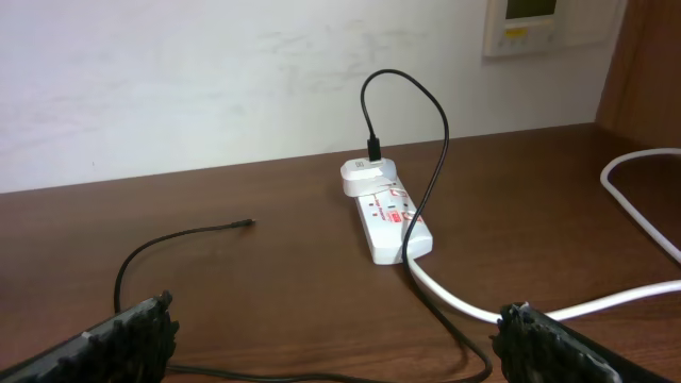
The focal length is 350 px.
Question: Could you estimate how far point 309,145 is from the camera?
Answer: About 62.3 centimetres.

Question: Could you estimate how far point 362,215 is from the camera?
Answer: About 40.8 centimetres.

Question: Could you estimate how far point 261,261 is from the camera?
Answer: About 38.5 centimetres.

